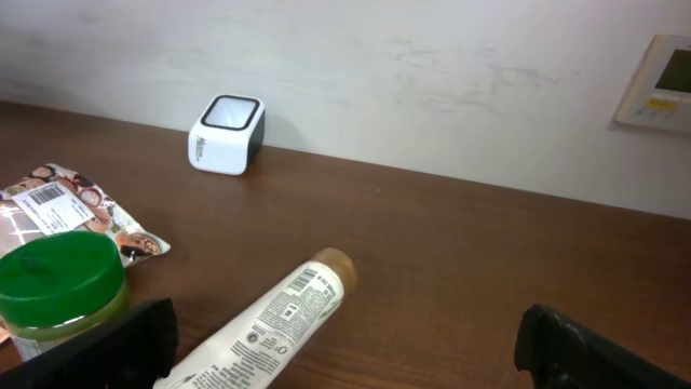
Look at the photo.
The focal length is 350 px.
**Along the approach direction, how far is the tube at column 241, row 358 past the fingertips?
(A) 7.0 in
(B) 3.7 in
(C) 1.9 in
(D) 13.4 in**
(B)

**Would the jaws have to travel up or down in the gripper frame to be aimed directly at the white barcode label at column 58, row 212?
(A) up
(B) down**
(B)

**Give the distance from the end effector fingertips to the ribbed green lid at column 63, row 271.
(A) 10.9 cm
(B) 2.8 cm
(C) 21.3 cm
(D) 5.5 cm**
(C)

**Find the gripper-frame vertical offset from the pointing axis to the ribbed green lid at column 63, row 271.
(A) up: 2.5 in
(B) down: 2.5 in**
(B)

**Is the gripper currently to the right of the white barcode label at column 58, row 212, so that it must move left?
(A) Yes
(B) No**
(A)

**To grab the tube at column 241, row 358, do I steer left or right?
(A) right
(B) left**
(B)

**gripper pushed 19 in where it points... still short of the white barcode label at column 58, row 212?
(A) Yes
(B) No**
(B)

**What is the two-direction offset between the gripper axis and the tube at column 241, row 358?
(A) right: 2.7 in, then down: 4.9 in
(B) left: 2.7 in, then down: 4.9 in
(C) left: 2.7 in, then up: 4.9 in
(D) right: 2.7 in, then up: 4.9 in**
(B)

